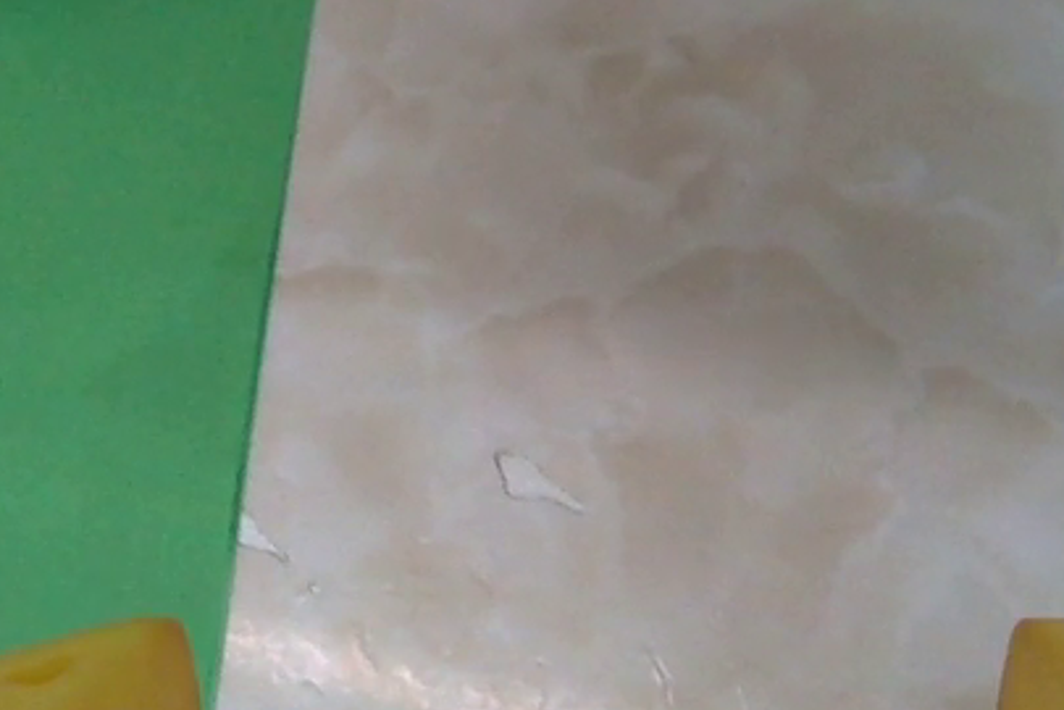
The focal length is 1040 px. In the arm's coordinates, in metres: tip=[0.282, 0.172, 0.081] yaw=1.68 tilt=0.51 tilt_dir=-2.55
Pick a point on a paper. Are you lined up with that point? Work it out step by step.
Paper: pixel (82, 9)
Spot straight below the gripper: (710, 503)
Gap right in the image ~ -0.114 m
Gap up in the image ~ 0.084 m
Image right, in the arm's axes = (cos(yaw), sin(yaw)) = (cos(1.68), sin(1.68)) = (-0.109, 0.994)
Image up, in the arm's axes = (-sin(yaw), cos(yaw)) = (-0.994, -0.109)
Move = gap right * image right + gap up * image up = -0.114 * (-0.109, 0.994) + 0.084 * (-0.994, -0.109) = (-0.071, -0.122) m
Target = tip + move = (0.282, 0.172) + (-0.071, -0.122) = (0.211, 0.050) m
Distance to move = sqrt((-0.071)**2 + (-0.122)**2) = 0.141 m
Lined up (within 0.02 m)? 0.141 >= 0.02, so no
